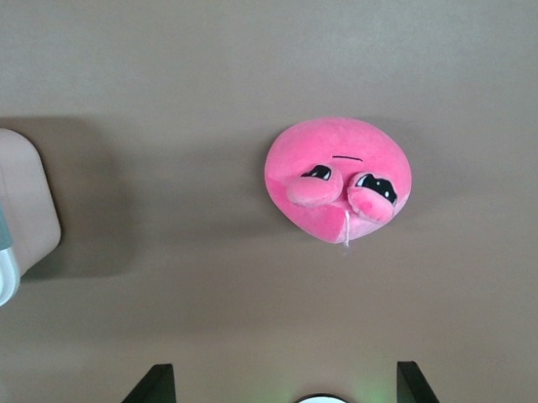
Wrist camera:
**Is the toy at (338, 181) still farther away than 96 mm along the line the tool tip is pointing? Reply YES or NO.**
YES

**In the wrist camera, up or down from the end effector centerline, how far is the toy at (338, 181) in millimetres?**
up by 84 mm

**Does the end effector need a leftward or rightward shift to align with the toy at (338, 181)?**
right

